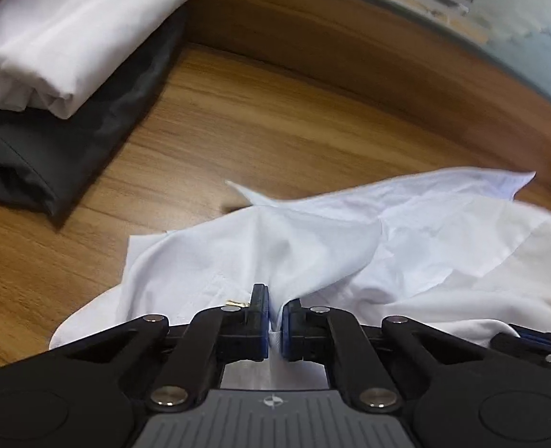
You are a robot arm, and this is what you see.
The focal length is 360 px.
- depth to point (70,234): 0.283 m.
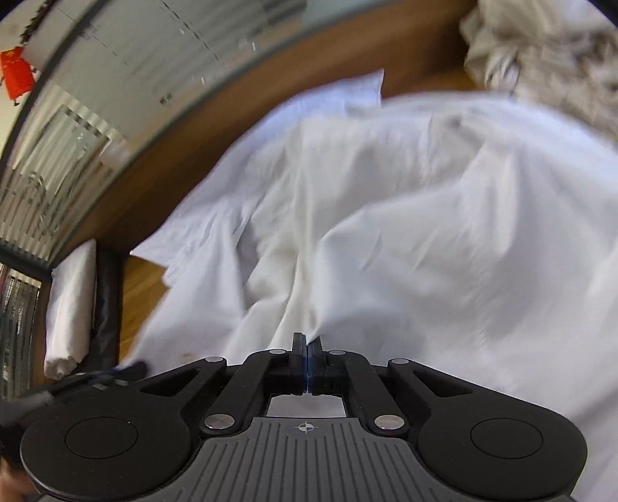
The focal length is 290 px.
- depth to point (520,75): 0.219 m.
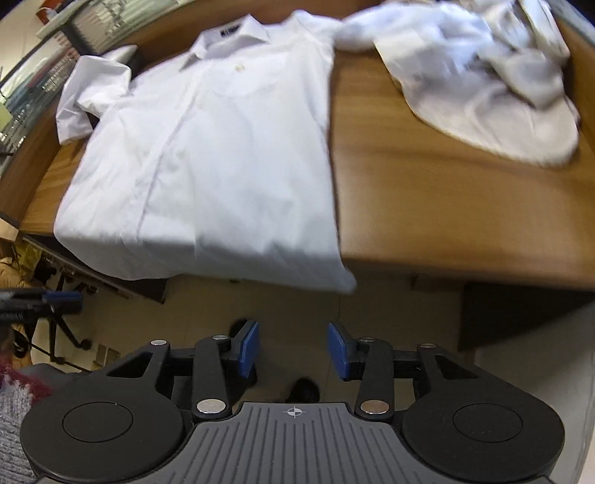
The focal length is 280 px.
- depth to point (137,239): 0.301 m.
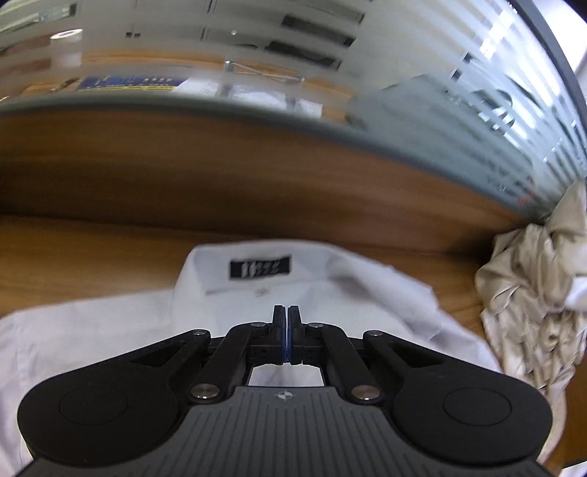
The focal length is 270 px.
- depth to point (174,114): 0.164 m.
